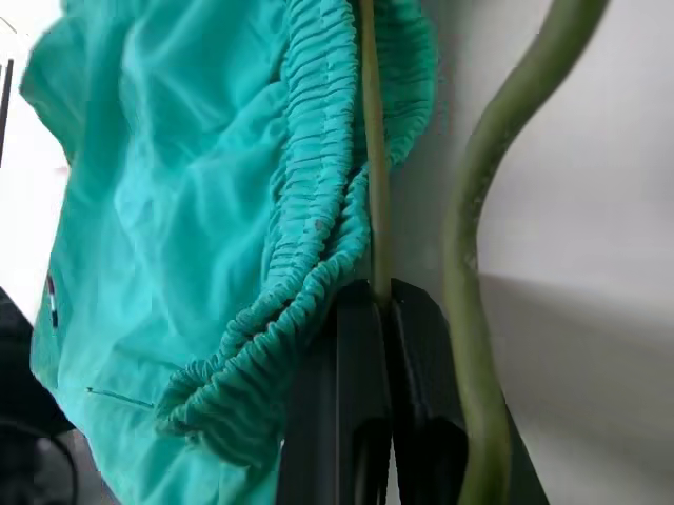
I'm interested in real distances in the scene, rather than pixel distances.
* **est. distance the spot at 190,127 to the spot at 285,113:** 2.4 inches
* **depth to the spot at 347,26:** 3.6 inches
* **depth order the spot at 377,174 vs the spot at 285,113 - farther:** the spot at 285,113
